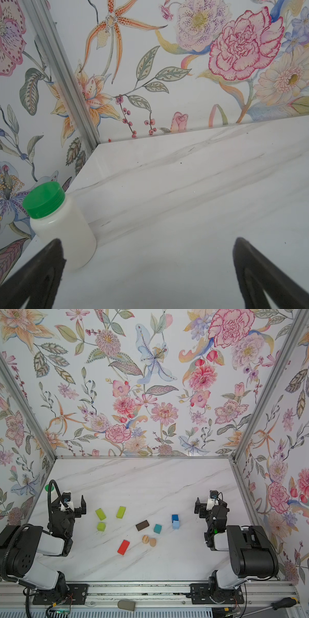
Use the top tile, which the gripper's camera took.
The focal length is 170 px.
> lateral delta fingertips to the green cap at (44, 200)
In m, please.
Left: 0.108 m.
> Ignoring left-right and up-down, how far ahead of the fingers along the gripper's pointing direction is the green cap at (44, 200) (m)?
0.082 m.
